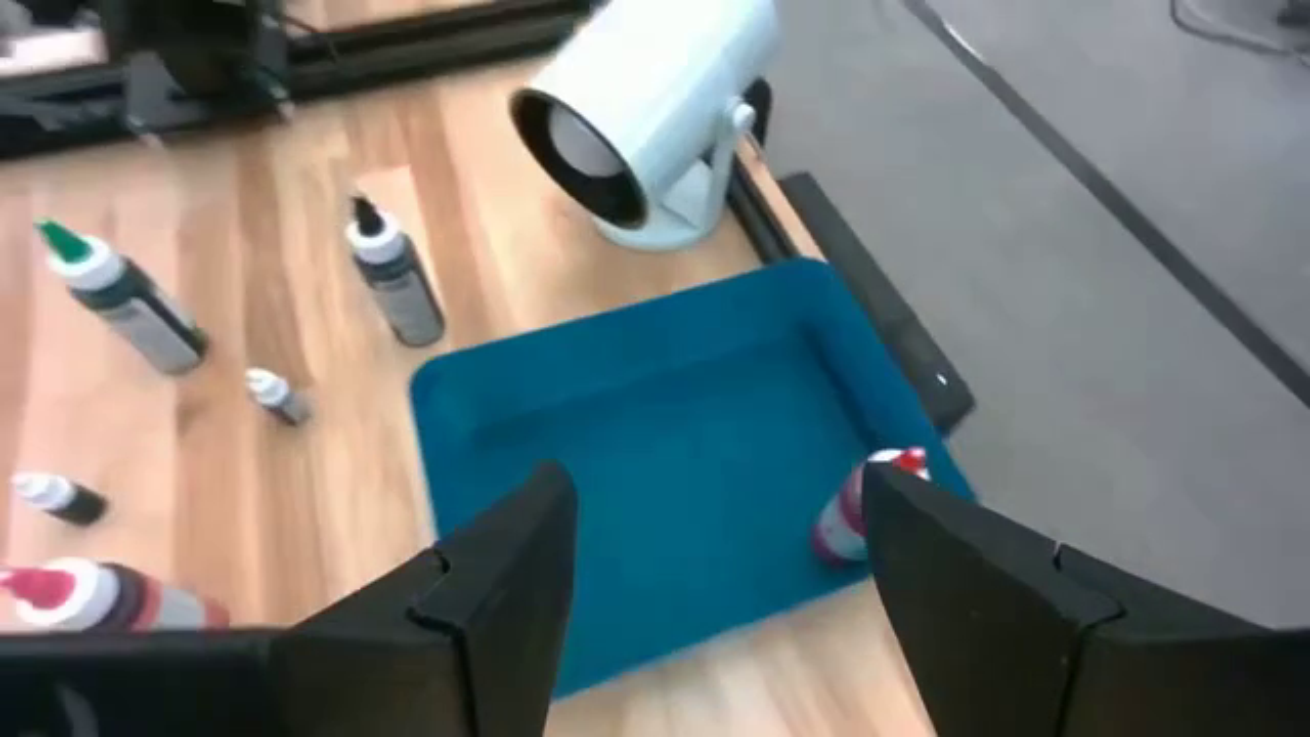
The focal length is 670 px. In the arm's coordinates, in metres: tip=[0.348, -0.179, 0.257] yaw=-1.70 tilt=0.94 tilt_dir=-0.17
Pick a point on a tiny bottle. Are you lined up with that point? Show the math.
Tiny bottle: pixel (389, 265)
Going straight down, the gripper lands at: (649, 700)
Offset right in the image ≈ -0.154 m
Offset up in the image ≈ 0.214 m
Image right, in the arm's axes = (cos(yaw), sin(yaw)) = (cos(-1.70), sin(-1.70)) = (-0.129, -0.992)
Image up, in the arm's axes = (-sin(yaw), cos(yaw)) = (0.992, -0.129)
Move = offset right × image right + offset up × image up = -0.154 × (-0.129, -0.992) + 0.214 × (0.992, -0.129) = (0.232, 0.125) m
Target = tip + move = (0.348, -0.179) + (0.232, 0.125) = (0.580, -0.054) m
Length of the move = √(0.232² + 0.125²) = 0.264 m
Lined up (within 0.02 m)? 0.264 ≥ 0.02, so no
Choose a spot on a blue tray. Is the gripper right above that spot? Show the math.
Blue tray: pixel (711, 398)
Going straight down, the gripper lands at: (649, 700)
Offset right in the image ≈ 0.039 m
Offset up in the image ≈ 0.176 m
Image right, in the arm's axes = (cos(yaw), sin(yaw)) = (cos(-1.70), sin(-1.70)) = (-0.129, -0.992)
Image up, in the arm's axes = (-sin(yaw), cos(yaw)) = (0.992, -0.129)
Move = offset right × image right + offset up × image up = 0.039 × (-0.129, -0.992) + 0.176 × (0.992, -0.129) = (0.170, -0.061) m
Target = tip + move = (0.348, -0.179) + (0.170, -0.061) = (0.518, -0.240) m
Length of the move = √(0.170² + (-0.061)²) = 0.181 m
Lined up (within 0.02 m)? 0.181 ≥ 0.02, so no
